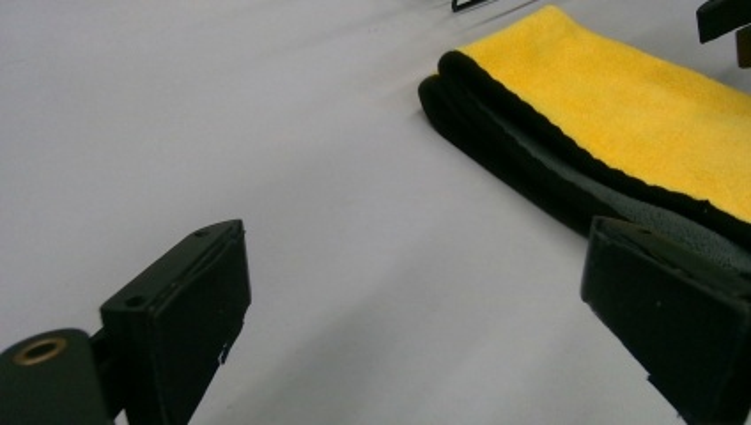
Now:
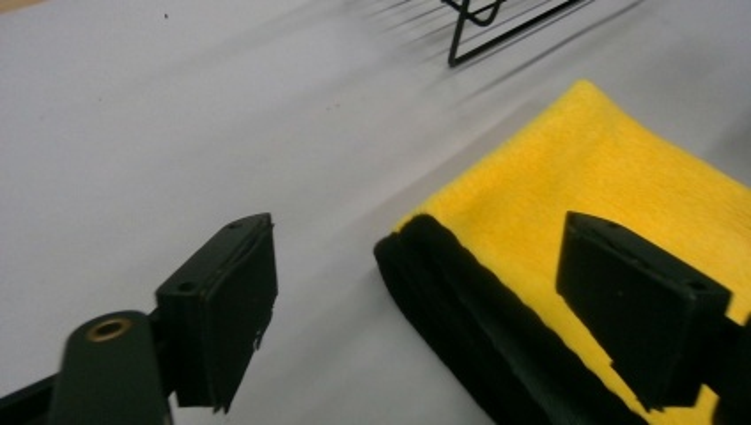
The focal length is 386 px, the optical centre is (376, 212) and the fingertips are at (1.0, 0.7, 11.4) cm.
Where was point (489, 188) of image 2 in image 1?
[493, 49]
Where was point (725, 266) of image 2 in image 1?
[652, 100]
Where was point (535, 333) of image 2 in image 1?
[545, 129]
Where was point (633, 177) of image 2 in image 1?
[588, 55]
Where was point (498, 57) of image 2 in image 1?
[489, 7]
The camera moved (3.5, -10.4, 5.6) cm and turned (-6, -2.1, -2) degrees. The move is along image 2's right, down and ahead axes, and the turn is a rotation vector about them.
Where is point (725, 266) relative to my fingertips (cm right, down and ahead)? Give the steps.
In image 1: (652, 100)
Lens distortion: small
Without the rotation = (652, 100) rotated by (6, 2.1, 2) degrees = (689, 61)
Shift in y = 61 − 266 = -205 px
Pixels from centre = 61 − 212 = -151 px
Depth = (focal length × move down − pixels from centre × move ahead) ÷ shift = (386 × (-10.4) − (-151) × 5.6) ÷ (-205) = (-4014.4 − (-845.6)) ÷ (-205) = -3168.8 ÷ (-205) = 15.5 cm
Right of the camera ≈ 14.2 cm
Down from the camera ≈ 2.2 cm
Offset = (right, down, depth) − fingertips = (14.2, 2.2, 15.5) − (1.0, 0.7, 11.4) = (13.2, 1.5, 4.1) cm
Between the fingers? no
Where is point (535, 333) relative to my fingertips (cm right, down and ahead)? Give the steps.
In image 1: (545, 129)
Lens distortion: small
Without the rotation = (545, 129) rotated by (6, 2.1, 2) degrees = (571, 90)
Shift in y = 90 − 333 = -243 px
Pixels from centre = 90 − 212 = -122 px
Depth = (focal length × move down − pixels from centre × move ahead) ÷ shift = (386 × (-10.4) − (-122) × 5.6) ÷ (-243) = (-4014.4 − (-683.2)) ÷ (-243) = -3331.2 ÷ (-243) = 13.7 cm
Right of the camera = (x − centre x) × depth ÷ focal length = (535 − 376) × 13.7 ÷ 386 = 5.6 cm
Down from the camera = (y − centre y) × depth ÷ focal length = (333 − 212) × 13.7 ÷ 386 = 4.3 cm
Offset = (right, down, depth) − fingertips = (5.6, 4.3, 13.7) − (1.0, 0.7, 11.4) = (4.6, 3.6, 2.3) cm
Between the fingers? no
